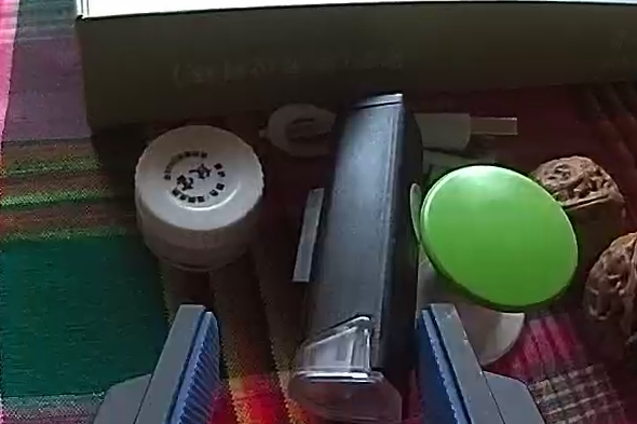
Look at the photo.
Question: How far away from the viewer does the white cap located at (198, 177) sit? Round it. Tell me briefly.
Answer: I'd estimate 14 cm.

